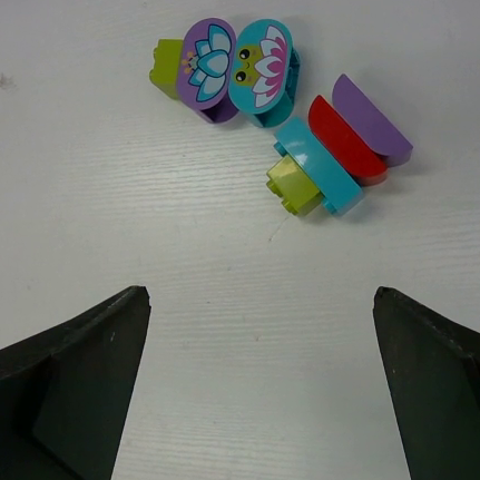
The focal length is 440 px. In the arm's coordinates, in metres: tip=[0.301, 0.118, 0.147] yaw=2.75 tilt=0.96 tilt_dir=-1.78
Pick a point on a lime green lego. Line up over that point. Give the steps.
Lime green lego: at (289, 182)
Where the gripper would land: (319, 283)
Gap right in the picture ≈ -0.014 m
Gap up in the picture ≈ 0.062 m
Picture right, in the arm's axes = (cos(yaw), sin(yaw)) = (cos(2.75), sin(2.75)) = (-0.924, 0.382)
Picture up, in the arm's axes = (-sin(yaw), cos(yaw)) = (-0.382, -0.924)
Move = gap right · picture right + gap up · picture up = -0.014 · (-0.924, 0.382) + 0.062 · (-0.382, -0.924) = (-0.011, -0.063) m
Target = tip + move = (0.301, 0.118) + (-0.011, -0.063) = (0.290, 0.055) m
Length of the move = √((-0.011)² + (-0.063)²) = 0.064 m
Lined up to begin with (within 0.02 m)? 0.064 ≥ 0.02, so no
